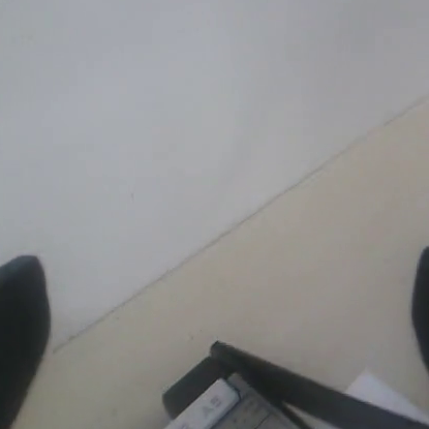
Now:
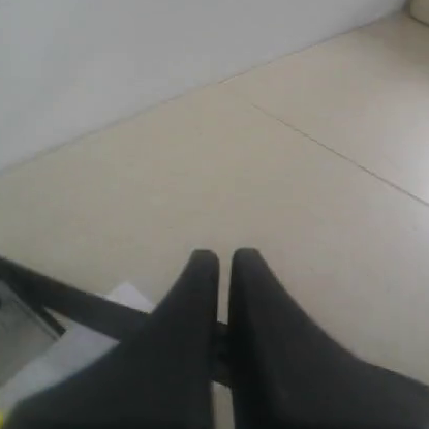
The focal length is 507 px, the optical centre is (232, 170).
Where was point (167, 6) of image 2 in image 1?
[334, 58]
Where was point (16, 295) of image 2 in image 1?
[252, 389]
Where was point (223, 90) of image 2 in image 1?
[391, 129]
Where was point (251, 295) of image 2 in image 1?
on the gripper
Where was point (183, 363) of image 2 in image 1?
on the gripper
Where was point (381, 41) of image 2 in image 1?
out of view
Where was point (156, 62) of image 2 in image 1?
[326, 116]
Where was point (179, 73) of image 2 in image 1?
[347, 122]
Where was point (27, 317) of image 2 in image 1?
[271, 415]
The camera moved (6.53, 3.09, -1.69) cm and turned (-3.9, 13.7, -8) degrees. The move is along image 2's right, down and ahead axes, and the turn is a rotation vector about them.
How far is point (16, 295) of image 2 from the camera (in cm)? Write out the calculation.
Match in image 1: (252, 389)
Lens distortion: small
Without the rotation = (252, 389) rotated by (3.9, -13.7, 8) degrees = (102, 346)
Parallax in x = 102 - 16 = 86 px
Pixels from centre = 102 - 232 = -130 px
Depth = (focal length × move right - pixels from centre × move ahead) / parallax = (507 × 6.53 - (-130) × (-1.69)) / 86 = (3310.71 - 219.7) / 86 = 3091.01 / 86 = 35.9 cm
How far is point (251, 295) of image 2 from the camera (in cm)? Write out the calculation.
Match in image 1: it moves with the camera, so can't triangulate
Estimated depth ≈ 9.3 cm
